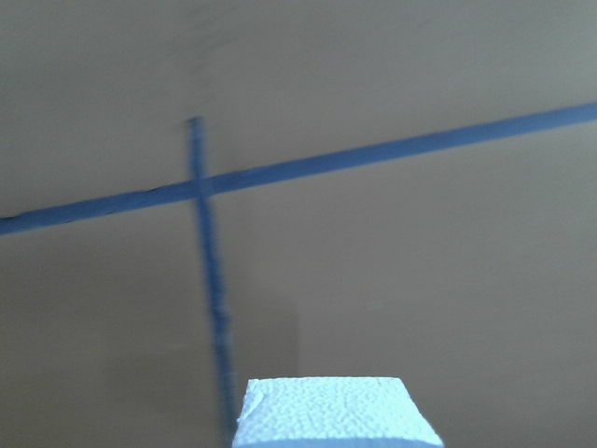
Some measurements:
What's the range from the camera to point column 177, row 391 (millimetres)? Point column 177, row 391 sits about 228 millimetres away.
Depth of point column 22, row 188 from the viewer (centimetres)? 23 centimetres from the camera.
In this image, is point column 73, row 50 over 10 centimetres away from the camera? yep
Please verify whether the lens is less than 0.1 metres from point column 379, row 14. nope
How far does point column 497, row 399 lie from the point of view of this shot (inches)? I'd estimate 9 inches.
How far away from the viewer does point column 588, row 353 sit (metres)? About 0.24 metres.
